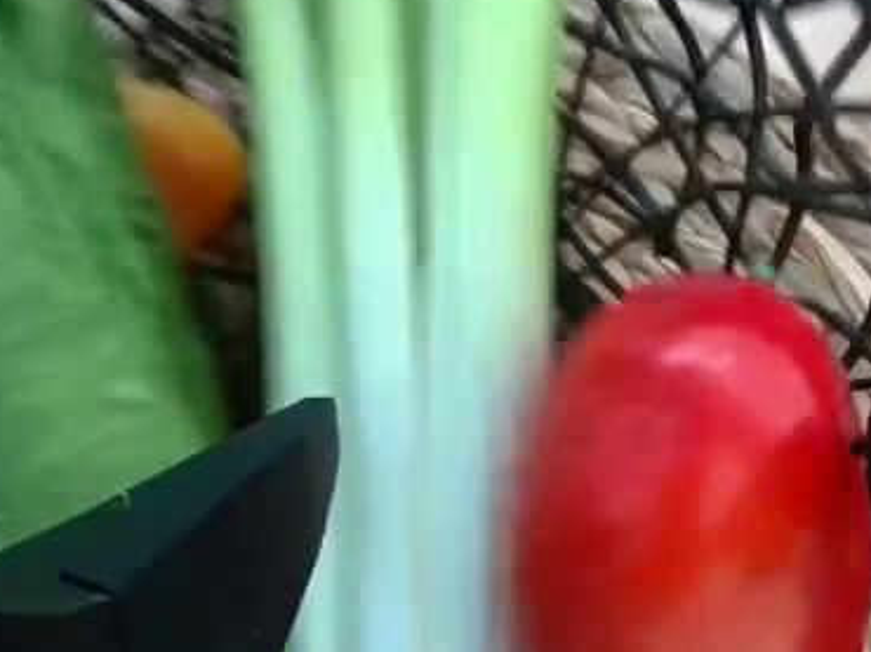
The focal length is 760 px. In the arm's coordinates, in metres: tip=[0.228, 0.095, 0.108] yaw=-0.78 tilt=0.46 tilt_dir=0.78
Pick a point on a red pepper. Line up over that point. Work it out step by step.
Red pepper: at (702, 504)
Spot straight below the gripper: (620, 445)
Offset right in the picture ~ 0.011 m
Offset up in the picture ~ -0.009 m
Picture right, in the arm's axes = (cos(yaw), sin(yaw)) = (cos(-0.78), sin(-0.78)) = (0.711, -0.703)
Picture up, in the arm's axes = (-sin(yaw), cos(yaw)) = (0.703, 0.711)
Move = offset right * picture right + offset up * picture up = 0.011 * (0.711, -0.703) + (-0.009) * (0.703, 0.711) = (0.001, -0.014) m
Goal = tip + move = (0.228, 0.095) + (0.001, -0.014) = (0.229, 0.081) m
Length of the move = sqrt(0.001**2 + (-0.014)**2) = 0.014 m
Already lined up (within 0.02 m)? 0.014 < 0.02, so yes
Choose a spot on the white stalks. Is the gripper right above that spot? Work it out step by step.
White stalks: at (394, 243)
Spot straight below the gripper: (620, 445)
Offset right in the picture ~ -0.035 m
Offset up in the picture ~ 0.031 m
Picture right, in the arm's axes = (cos(yaw), sin(yaw)) = (cos(-0.78), sin(-0.78)) = (0.711, -0.703)
Picture up, in the arm's axes = (-sin(yaw), cos(yaw)) = (0.703, 0.711)
Move = offset right * picture right + offset up * picture up = -0.035 * (0.711, -0.703) + 0.031 * (0.703, 0.711) = (-0.003, 0.047) m
Goal = tip + move = (0.228, 0.095) + (-0.003, 0.047) = (0.225, 0.142) m
Length of the move = sqrt((-0.003)**2 + 0.047**2) = 0.047 m
Lined up (within 0.02 m)? 0.047 >= 0.02, so no
